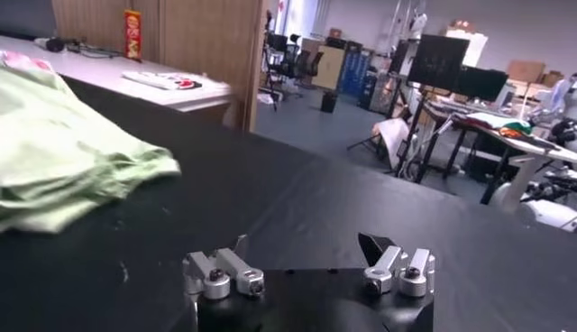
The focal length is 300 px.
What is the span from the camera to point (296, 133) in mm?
3693

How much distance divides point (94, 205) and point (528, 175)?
174.8 cm

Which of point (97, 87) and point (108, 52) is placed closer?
point (97, 87)

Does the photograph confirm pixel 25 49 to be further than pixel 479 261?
Yes

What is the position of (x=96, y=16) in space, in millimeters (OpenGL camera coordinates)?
(-1147, 914, -1747)

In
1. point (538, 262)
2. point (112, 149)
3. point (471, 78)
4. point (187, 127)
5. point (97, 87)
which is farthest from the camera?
point (471, 78)

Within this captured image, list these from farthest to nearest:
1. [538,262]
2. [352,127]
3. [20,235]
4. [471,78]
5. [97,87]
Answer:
[352,127]
[471,78]
[97,87]
[538,262]
[20,235]

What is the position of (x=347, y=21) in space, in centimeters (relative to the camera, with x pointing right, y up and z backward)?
(132.4, 343.7, -679.9)

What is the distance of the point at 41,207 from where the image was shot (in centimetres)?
29.5

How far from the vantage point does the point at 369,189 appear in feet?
1.786

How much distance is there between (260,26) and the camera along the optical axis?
3.455ft

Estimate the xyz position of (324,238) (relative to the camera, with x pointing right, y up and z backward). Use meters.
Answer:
(0.044, -0.087, -0.383)

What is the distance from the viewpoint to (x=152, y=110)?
0.720 metres

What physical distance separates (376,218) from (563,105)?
2.801 metres

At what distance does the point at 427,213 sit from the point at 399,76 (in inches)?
103.48

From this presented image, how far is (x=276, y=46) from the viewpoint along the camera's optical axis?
20.712 ft

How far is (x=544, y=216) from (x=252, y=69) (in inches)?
95.54

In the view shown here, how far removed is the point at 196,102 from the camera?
102.6cm

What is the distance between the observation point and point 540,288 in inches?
14.82

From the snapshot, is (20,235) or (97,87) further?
(97,87)

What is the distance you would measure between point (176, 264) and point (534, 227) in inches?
24.08

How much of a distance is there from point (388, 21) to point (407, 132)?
4.446 m

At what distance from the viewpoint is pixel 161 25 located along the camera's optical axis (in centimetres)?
149.3
